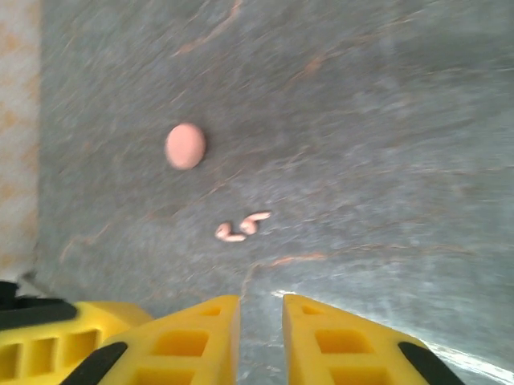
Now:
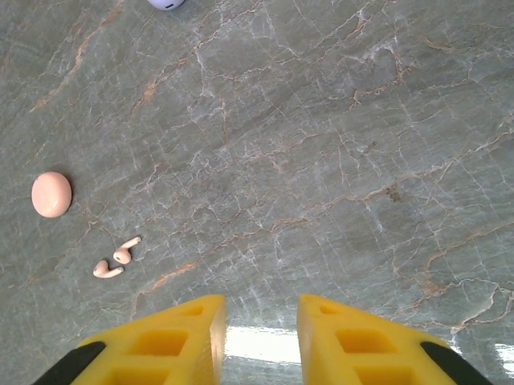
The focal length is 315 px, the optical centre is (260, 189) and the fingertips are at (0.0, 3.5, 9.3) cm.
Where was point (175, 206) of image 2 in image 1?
[318, 194]
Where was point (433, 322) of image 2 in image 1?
out of view
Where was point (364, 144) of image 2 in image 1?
out of view
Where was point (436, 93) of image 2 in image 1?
out of view
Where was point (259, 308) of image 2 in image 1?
[388, 320]
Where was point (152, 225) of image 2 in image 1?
[287, 205]
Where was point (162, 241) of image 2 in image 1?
[294, 224]
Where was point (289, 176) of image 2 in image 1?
[468, 202]
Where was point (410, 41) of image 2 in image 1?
out of view
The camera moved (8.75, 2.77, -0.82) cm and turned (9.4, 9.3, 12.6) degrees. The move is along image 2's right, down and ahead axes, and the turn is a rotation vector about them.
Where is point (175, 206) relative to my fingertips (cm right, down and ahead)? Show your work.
In image 1: (318, 194)
Lens distortion: small
With the camera's turn undone = (318, 194) rotated by (-9.4, -9.3, -12.6) degrees = (272, 238)
Disparity in x = 272 - 175 = 97 px
Pixels from centre = 272 - 260 = 12 px
Depth = (focal length × move right - pixels from centre × move ahead) / disparity = (315 × 8.75 - 12 × (-0.82)) / 97 = (2756.25 - (-9.84)) / 97 = 2766.09 / 97 = 28.5 cm
Right of the camera = (x - centre x) × depth / focal length = (175 - 260) × 28.5 / 315 = -7.7 cm
Down from the camera = (y - centre y) × depth / focal length = (206 - 189) × 28.5 / 315 = 1.5 cm
From the fingertips = (right, down, depth) - fingertips = (-7.7, 1.5, 28.5) - (0.0, 3.5, 9.3) = (-7.7, -2.0, 19.2) cm
Between the fingers? no
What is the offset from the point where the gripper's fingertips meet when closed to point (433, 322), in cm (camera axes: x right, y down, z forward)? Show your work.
In image 1: out of view, so can't triangulate
Depth ≈ 20.1 cm
Right of the camera ≈ 11.2 cm
Down from the camera ≈ 8.6 cm
From the fingertips = (right, down, depth) - fingertips = (11.2, 8.6, 20.1) - (0.0, 3.5, 9.3) = (11.2, 5.1, 10.8) cm
Between the fingers? no
